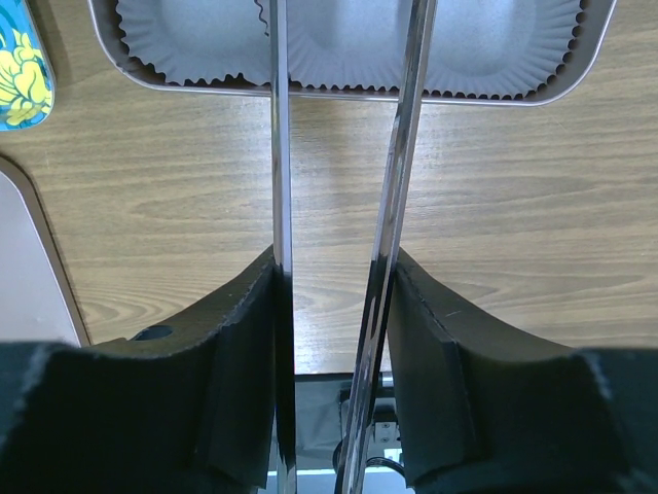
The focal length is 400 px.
Straight-line distance, point (246,148) to the tin @ (339,95)?

roughly 6.4 centimeters

distance camera the tin @ (339,95)

18.9 centimeters or so.

Could you estimate how far point (354,126) is from the camera?

Approximately 21.9 centimeters.

Give me the range from the camera to point (160,74).

The camera is 17.1 centimeters from point (160,74).

What's the depth of point (138,139) in this frame?

Close to 22.0 centimeters.

Estimate the camera's range to point (334,175).

I'd say 23.0 centimeters.

